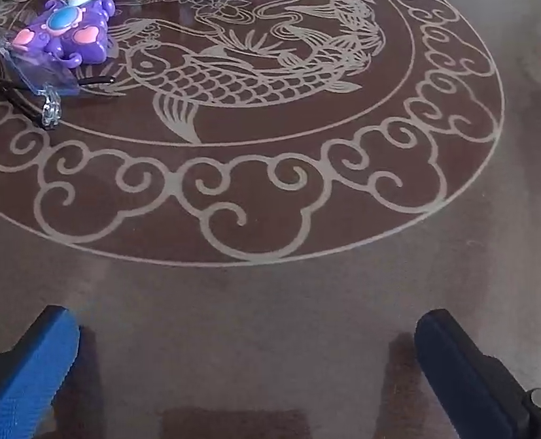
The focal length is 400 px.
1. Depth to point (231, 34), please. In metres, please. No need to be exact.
About 0.19 m.
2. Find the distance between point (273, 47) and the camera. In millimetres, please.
About 190 mm.
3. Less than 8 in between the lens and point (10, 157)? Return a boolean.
True
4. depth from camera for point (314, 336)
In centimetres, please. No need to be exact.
About 12 cm.
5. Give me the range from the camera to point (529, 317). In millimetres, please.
About 123 mm.
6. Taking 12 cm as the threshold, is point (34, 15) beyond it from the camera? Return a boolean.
True
